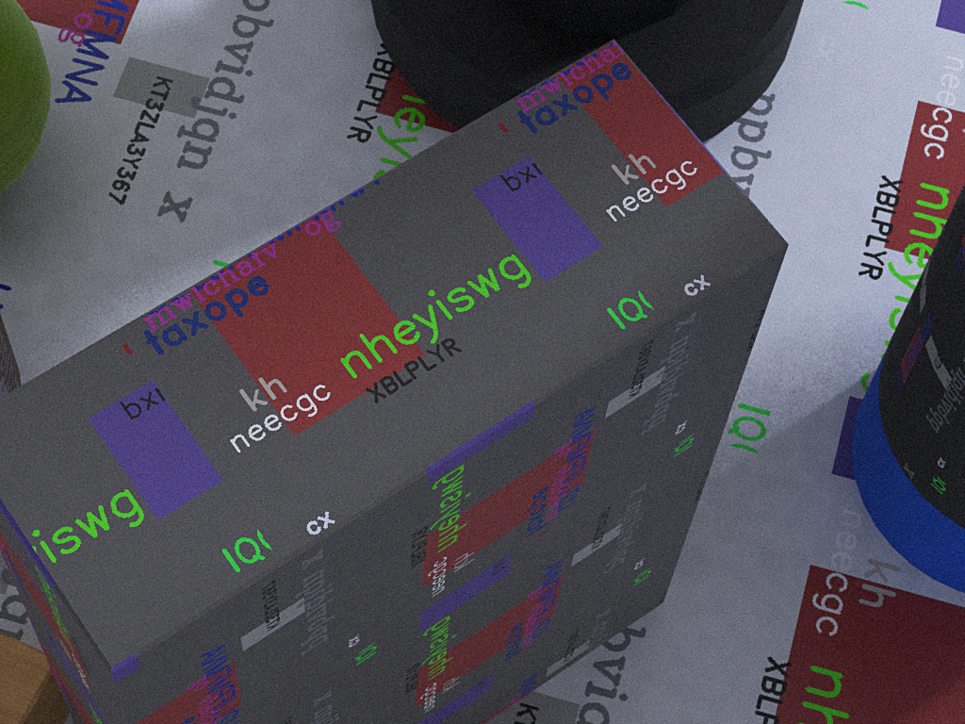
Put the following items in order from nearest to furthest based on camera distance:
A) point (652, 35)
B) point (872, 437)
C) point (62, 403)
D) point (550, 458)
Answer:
point (62, 403) → point (550, 458) → point (872, 437) → point (652, 35)

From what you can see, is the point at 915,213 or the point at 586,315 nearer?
the point at 586,315

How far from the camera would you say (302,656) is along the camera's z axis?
46.9 centimetres

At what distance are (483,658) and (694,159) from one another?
16.6 centimetres

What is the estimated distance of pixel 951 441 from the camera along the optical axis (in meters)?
0.59

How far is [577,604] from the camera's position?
582 mm

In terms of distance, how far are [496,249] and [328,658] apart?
10.0 centimetres

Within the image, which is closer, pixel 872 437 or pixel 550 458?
pixel 550 458

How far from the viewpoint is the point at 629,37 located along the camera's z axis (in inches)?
27.02

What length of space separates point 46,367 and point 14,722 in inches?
4.99

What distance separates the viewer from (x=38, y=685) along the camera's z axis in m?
0.59

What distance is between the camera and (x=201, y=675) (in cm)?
43.8

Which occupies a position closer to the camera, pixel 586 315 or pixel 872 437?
pixel 586 315

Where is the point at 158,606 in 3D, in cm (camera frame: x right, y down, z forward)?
(-5.9, 4.5, 41.0)

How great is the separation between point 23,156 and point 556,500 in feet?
0.80

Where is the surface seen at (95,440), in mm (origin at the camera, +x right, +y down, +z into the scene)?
(-73, 15, 424)

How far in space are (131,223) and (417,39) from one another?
0.10 metres

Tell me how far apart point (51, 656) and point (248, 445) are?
0.13m

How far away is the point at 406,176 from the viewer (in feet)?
1.48

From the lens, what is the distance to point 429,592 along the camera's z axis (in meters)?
0.49

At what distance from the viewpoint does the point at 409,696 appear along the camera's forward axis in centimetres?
55.1

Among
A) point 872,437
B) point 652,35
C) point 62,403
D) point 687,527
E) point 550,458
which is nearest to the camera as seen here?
point 62,403

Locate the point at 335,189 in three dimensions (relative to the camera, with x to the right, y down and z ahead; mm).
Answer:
(-46, -54, 699)
